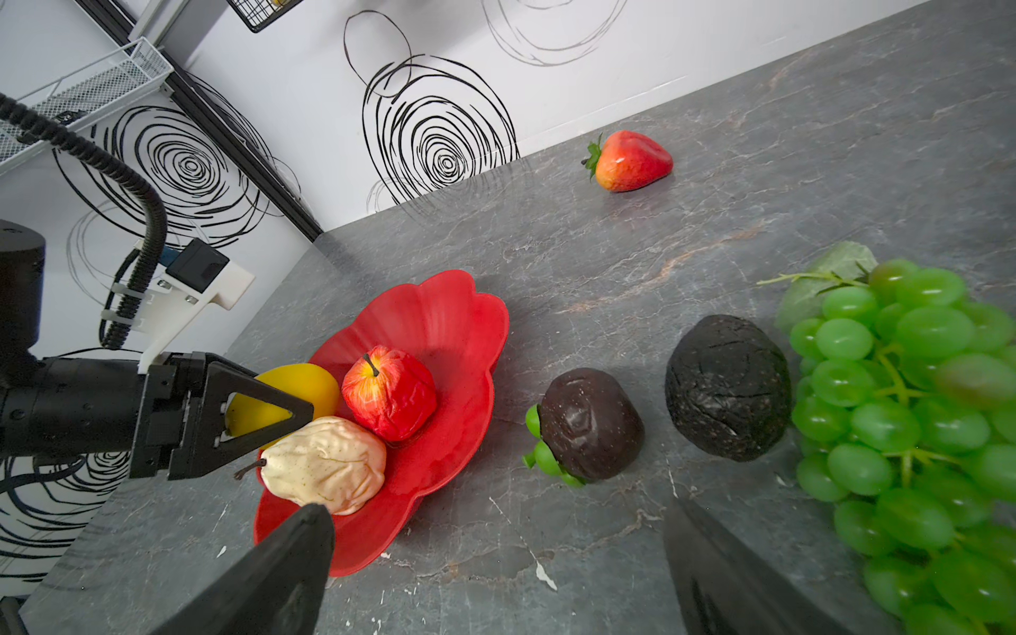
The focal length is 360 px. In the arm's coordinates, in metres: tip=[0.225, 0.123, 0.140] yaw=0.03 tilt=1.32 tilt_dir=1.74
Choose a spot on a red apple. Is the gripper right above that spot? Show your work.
Red apple: pixel (389, 393)
Going straight down, the gripper lands at: (619, 610)
Gap right in the image ≈ -0.128 m
Gap up in the image ≈ 0.127 m
Image right, in the arm's axes = (cos(yaw), sin(yaw)) = (cos(0.03), sin(0.03)) = (1.000, 0.030)
Image up, in the arm's axes = (-sin(yaw), cos(yaw)) = (-0.030, 1.000)
Move = gap right * image right + gap up * image up = -0.128 * (1.000, 0.030) + 0.127 * (-0.030, 1.000) = (-0.132, 0.123) m
New position = tip + move = (0.225, 0.123) + (-0.132, 0.123) = (0.093, 0.246) m
Length of the move = sqrt((-0.132)^2 + 0.123^2) = 0.180 m
Lined up (within 0.02 m)? 0.180 >= 0.02, so no
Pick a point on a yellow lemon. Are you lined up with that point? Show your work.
Yellow lemon: pixel (308, 382)
Going straight down, the gripper lands at: (619, 610)
Gap right in the image ≈ -0.213 m
Gap up in the image ≈ 0.156 m
Image right, in the arm's axes = (cos(yaw), sin(yaw)) = (cos(0.03), sin(0.03)) = (1.000, 0.030)
Image up, in the arm's axes = (-sin(yaw), cos(yaw)) = (-0.030, 1.000)
Move = gap right * image right + gap up * image up = -0.213 * (1.000, 0.030) + 0.156 * (-0.030, 1.000) = (-0.218, 0.150) m
New position = tip + move = (0.225, 0.123) + (-0.218, 0.150) = (0.007, 0.273) m
Length of the move = sqrt((-0.218)^2 + 0.150^2) = 0.265 m
Lined up (within 0.02 m)? 0.265 >= 0.02, so no
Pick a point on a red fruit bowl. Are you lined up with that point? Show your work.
Red fruit bowl: pixel (446, 323)
Going straight down, the gripper lands at: (619, 610)
Gap right in the image ≈ -0.112 m
Gap up in the image ≈ 0.225 m
Image right, in the arm's axes = (cos(yaw), sin(yaw)) = (cos(0.03), sin(0.03)) = (1.000, 0.030)
Image up, in the arm's axes = (-sin(yaw), cos(yaw)) = (-0.030, 1.000)
Move = gap right * image right + gap up * image up = -0.112 * (1.000, 0.030) + 0.225 * (-0.030, 1.000) = (-0.119, 0.222) m
New position = tip + move = (0.225, 0.123) + (-0.119, 0.222) = (0.106, 0.345) m
Length of the move = sqrt((-0.119)^2 + 0.222^2) = 0.252 m
Lined up (within 0.02 m)? 0.252 >= 0.02, so no
